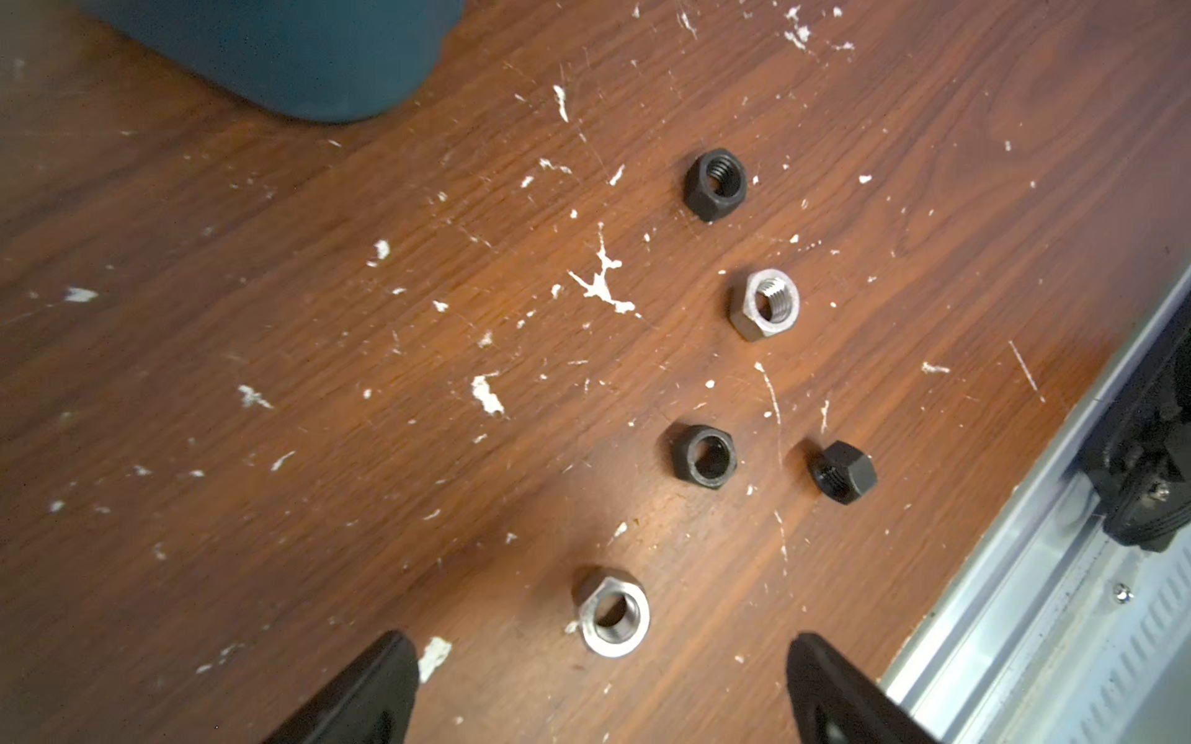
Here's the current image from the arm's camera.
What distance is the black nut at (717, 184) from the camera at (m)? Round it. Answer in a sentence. In camera coordinates, the black nut at (717, 184) has a depth of 0.17 m.
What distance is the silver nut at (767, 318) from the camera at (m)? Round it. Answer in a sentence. In camera coordinates, the silver nut at (767, 318) has a depth of 0.17 m.
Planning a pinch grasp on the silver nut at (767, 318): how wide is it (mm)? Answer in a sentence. A gripper closing on the silver nut at (767, 318) needs an opening of about 28 mm.
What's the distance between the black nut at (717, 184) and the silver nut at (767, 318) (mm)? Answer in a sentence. The real-world distance between the black nut at (717, 184) and the silver nut at (767, 318) is approximately 55 mm.
